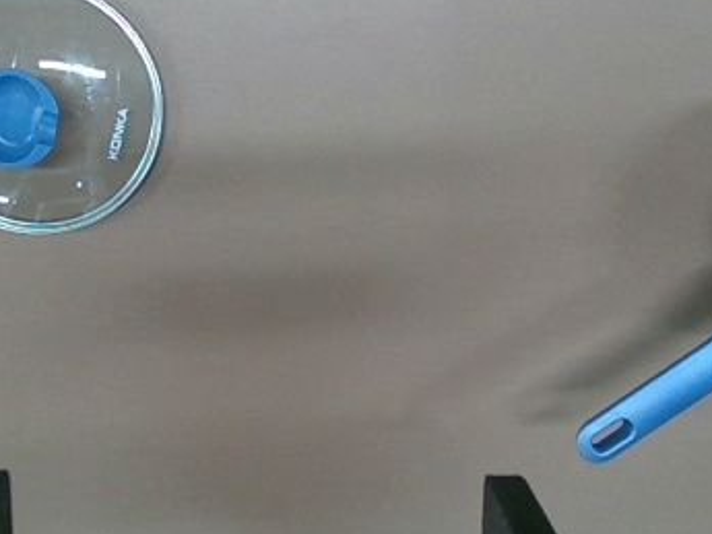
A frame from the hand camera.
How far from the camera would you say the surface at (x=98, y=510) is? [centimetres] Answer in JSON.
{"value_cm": 61.7}
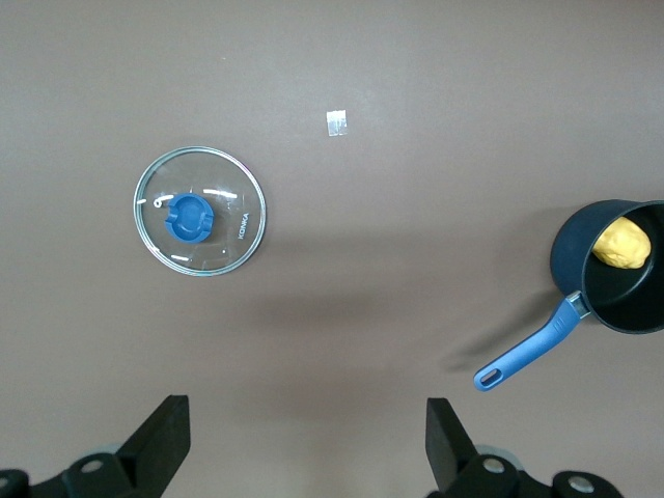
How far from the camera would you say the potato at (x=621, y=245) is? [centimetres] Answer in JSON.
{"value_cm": 51.9}
